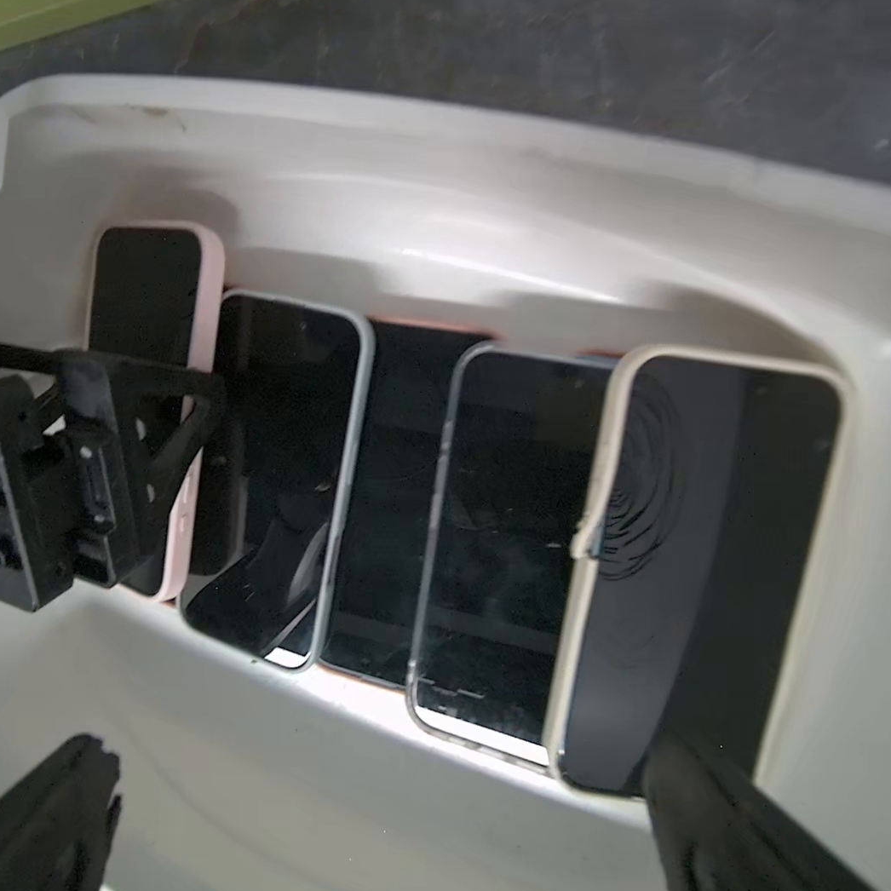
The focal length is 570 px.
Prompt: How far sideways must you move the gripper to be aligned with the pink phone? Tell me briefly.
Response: Around 9.8 centimetres to the left.

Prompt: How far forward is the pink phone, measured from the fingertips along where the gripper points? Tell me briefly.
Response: Roughly 18.7 centimetres ahead of the tips.

